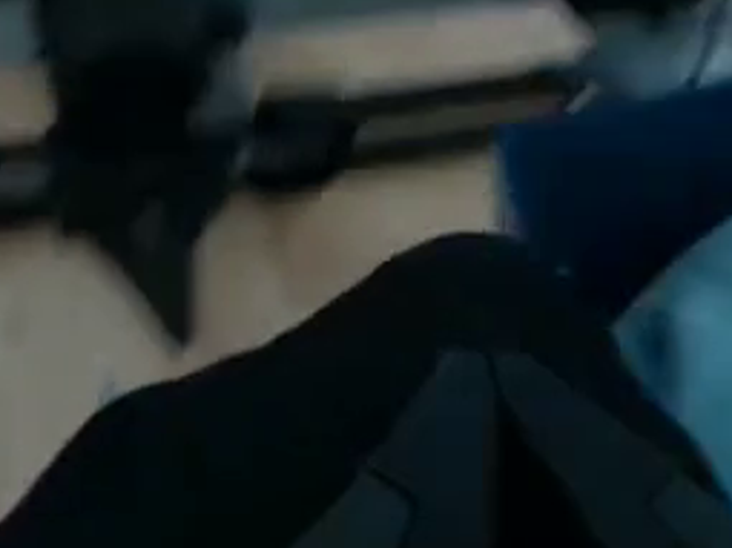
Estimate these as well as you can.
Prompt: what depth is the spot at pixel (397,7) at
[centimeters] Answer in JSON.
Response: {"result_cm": 213.9}

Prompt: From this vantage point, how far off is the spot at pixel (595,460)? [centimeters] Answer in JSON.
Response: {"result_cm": 7.6}

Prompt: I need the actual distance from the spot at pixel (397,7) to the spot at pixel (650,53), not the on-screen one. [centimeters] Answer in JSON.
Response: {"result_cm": 58.4}

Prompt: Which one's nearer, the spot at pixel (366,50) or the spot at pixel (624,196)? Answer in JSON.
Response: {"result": "spot at pixel (624,196)"}

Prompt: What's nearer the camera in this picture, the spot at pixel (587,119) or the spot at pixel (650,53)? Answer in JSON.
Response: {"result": "spot at pixel (587,119)"}

